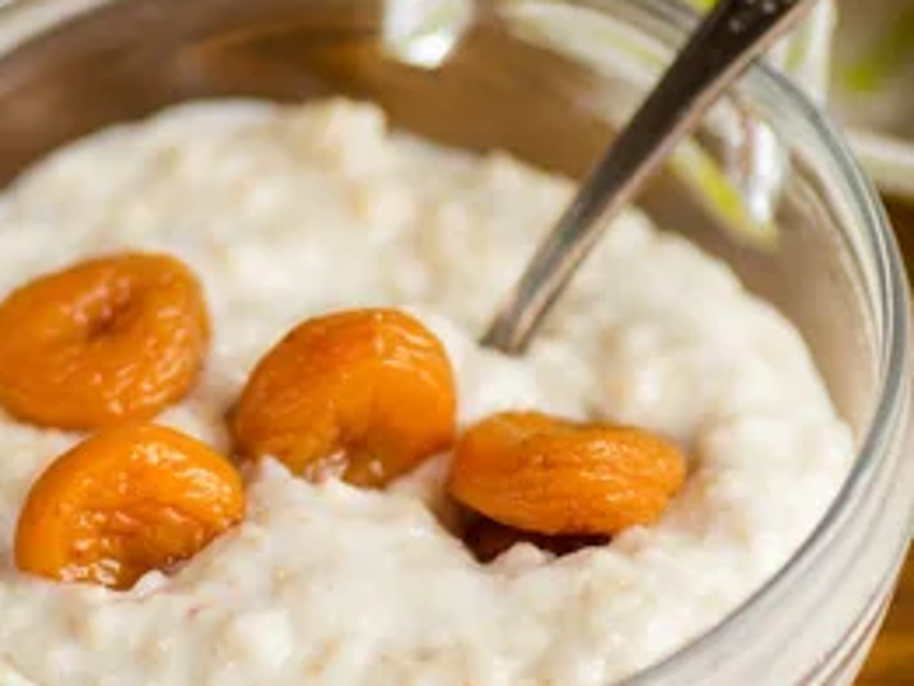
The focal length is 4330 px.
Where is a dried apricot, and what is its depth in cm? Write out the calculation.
Position in the image: (565, 474)
Endpoints: (453, 467), (681, 481)
Apparent size = √((681 - 453)² + (481 - 467)²) = 228 px
Actual size ≈ 2.9 cm
Depth = focal length × actual size / apparent size = 4330 × 2.9 / 228 = 55.1 cm
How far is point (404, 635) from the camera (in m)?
0.533
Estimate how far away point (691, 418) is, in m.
0.571
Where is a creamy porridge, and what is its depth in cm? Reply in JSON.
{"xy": [313, 554], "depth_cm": 54.3}
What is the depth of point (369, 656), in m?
0.530
